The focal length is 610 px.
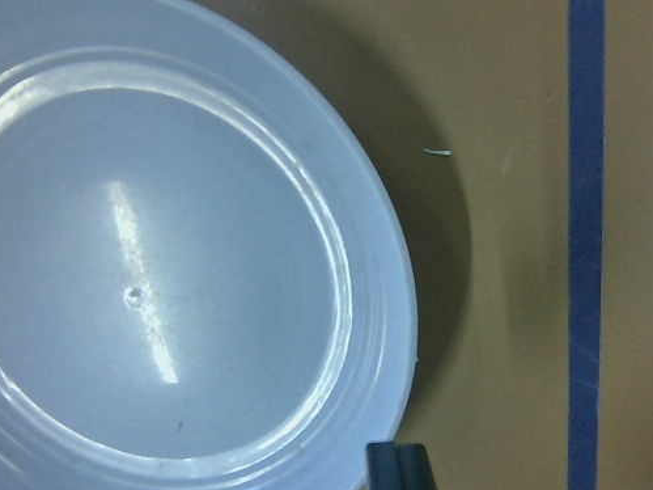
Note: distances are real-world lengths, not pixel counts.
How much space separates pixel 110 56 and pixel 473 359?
0.152 meters

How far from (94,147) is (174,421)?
103mm

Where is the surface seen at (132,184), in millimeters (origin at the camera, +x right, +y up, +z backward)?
(-65, 20, -207)

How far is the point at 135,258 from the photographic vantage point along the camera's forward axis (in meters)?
0.213

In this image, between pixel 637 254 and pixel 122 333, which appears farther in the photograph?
pixel 122 333

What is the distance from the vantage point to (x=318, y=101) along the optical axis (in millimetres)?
173

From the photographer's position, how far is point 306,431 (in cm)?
21.8

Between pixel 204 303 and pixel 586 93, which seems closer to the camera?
pixel 586 93

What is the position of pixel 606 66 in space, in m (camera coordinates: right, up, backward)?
(0.080, 0.051, -0.172)

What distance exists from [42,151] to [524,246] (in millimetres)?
162

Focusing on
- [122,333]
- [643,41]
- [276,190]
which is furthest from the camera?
[122,333]

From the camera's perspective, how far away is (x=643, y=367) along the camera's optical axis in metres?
0.194

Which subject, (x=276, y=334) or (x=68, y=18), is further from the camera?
(x=276, y=334)

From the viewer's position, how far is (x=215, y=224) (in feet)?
0.673

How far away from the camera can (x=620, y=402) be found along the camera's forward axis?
0.652 feet

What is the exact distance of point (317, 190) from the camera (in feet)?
0.637

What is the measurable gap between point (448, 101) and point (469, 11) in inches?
1.01

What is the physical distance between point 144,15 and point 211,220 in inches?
2.56

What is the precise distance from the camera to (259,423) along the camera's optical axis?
0.727 feet

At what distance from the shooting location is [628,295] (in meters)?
0.189

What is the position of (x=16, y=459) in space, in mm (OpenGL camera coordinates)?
(-122, -84, -241)

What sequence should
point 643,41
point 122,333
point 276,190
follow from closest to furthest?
point 643,41, point 276,190, point 122,333

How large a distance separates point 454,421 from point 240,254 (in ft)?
0.311
